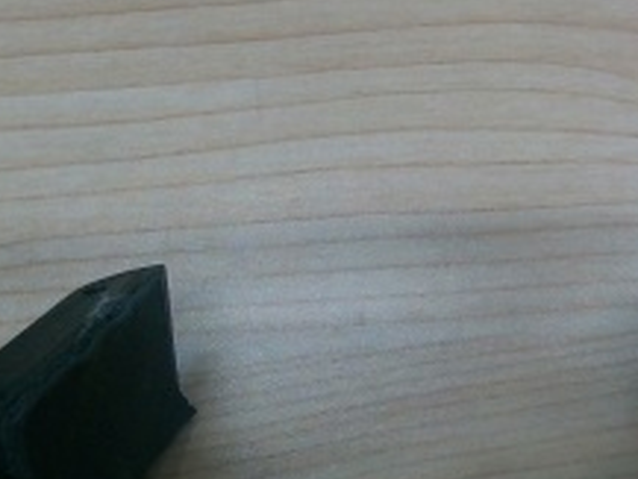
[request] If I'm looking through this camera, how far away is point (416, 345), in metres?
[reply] Approximately 0.101 metres.
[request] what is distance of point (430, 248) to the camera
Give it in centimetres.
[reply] 10.9 centimetres from the camera.
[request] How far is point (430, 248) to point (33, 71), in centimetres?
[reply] 8.8 centimetres
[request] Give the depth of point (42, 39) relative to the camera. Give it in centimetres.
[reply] 14.0 centimetres, roughly.
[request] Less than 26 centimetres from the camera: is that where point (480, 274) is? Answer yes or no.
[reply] Yes.
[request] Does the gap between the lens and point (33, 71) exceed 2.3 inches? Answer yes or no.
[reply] Yes.
